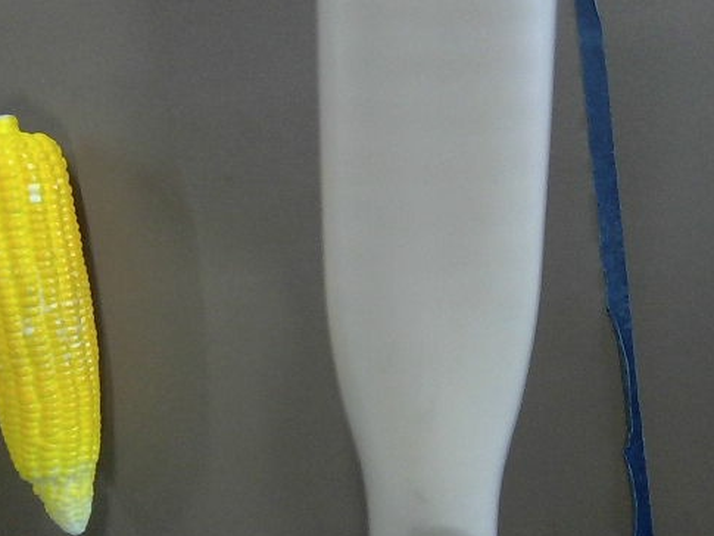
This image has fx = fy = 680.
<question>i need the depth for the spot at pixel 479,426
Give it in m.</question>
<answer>Around 0.112 metres.</answer>
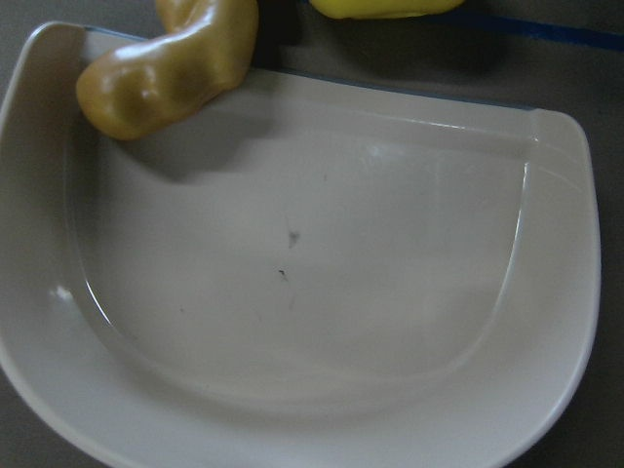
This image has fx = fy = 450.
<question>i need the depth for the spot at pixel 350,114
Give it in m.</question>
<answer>Around 0.219 metres.</answer>
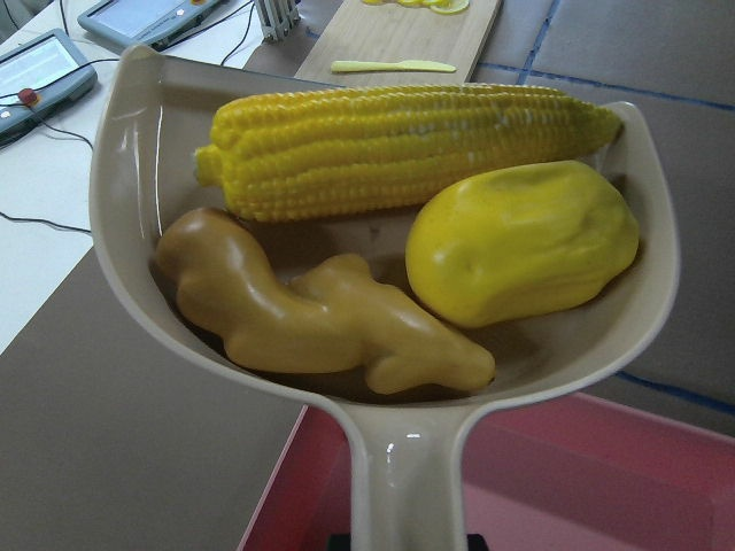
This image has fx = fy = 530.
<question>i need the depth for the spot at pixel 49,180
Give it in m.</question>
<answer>Around 0.880 metres.</answer>
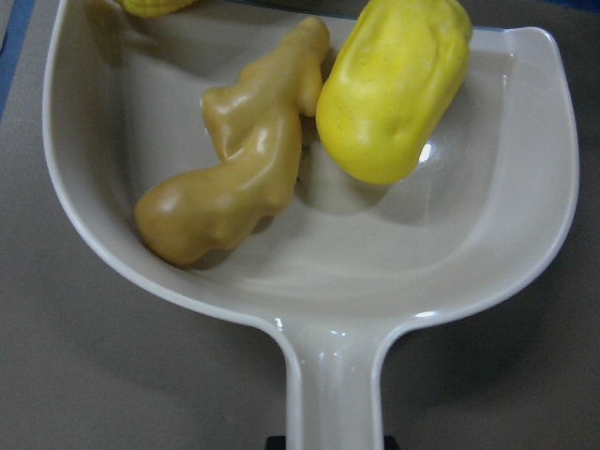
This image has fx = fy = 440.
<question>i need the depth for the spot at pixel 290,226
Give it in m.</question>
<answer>Around 0.211 metres.</answer>
